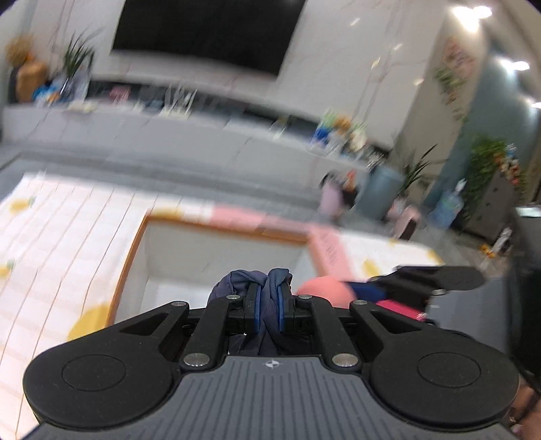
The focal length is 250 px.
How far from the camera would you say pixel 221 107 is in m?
1.596

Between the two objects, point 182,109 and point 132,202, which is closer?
point 132,202

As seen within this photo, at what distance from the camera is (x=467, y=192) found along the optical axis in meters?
2.191

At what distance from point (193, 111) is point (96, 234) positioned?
4.774 ft

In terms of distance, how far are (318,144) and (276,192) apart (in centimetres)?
53.5

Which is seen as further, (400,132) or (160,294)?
(400,132)

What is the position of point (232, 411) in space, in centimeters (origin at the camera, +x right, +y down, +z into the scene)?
(-0.8, 4.0, 4.4)

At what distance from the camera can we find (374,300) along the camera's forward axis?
6.71 inches

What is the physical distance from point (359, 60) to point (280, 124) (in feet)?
2.591

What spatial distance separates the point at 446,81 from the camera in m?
1.590

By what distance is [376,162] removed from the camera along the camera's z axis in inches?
69.80

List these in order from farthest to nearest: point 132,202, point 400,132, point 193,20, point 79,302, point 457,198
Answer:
point 457,198
point 400,132
point 193,20
point 132,202
point 79,302

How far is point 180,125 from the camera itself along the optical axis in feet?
4.551

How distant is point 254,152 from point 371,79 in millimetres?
1077

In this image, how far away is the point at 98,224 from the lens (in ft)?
1.166

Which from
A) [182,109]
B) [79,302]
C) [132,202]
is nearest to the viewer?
[79,302]

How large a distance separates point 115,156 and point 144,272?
1461 millimetres

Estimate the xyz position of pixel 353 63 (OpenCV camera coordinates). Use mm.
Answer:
(595, -1185, 1499)

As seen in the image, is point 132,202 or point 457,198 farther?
point 457,198

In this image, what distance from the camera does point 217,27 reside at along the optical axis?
1178 mm

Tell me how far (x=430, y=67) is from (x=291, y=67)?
4.084 ft

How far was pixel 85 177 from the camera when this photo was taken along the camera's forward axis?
1.103 meters

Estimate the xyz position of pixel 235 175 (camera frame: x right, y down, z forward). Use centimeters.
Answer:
(-23.3, -33.4, 163.3)
